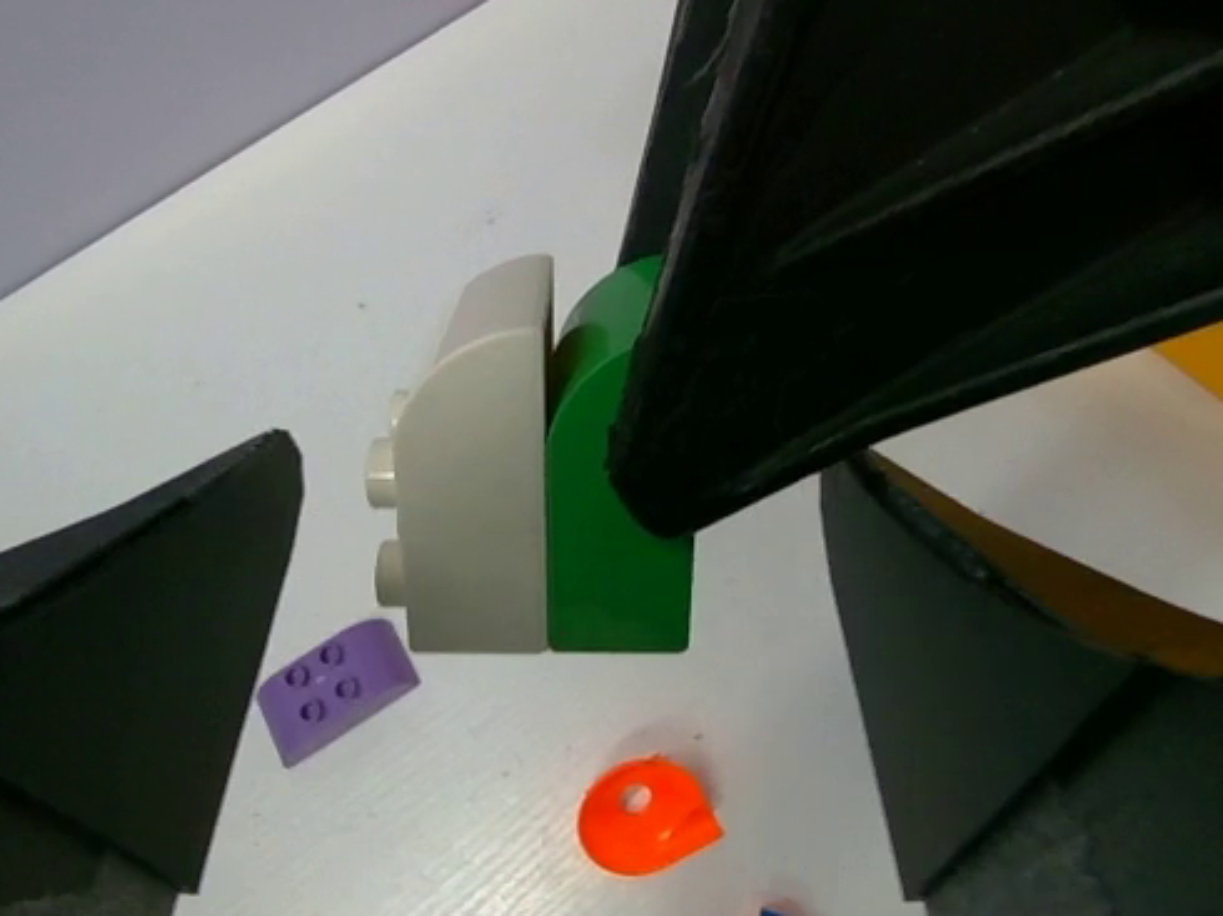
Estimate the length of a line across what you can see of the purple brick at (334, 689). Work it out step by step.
Actual span ≈ 3.5 cm
Edges: (309, 650), (355, 722)
Apparent span = sqrt((355 - 309)^2 + (722 - 650)^2) = 85 px
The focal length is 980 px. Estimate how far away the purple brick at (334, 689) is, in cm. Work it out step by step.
Distance from the camera = focal length * actual span / apparent span = 980 * 3.5 / 85 = 40.4 cm
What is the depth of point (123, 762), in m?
0.10
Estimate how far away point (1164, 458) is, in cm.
41.0
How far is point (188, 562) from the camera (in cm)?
11.1
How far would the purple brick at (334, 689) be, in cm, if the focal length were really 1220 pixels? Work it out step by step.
Distance from the camera = focal length * actual span / apparent span = 1220 * 3.5 / 85 = 50.2 cm
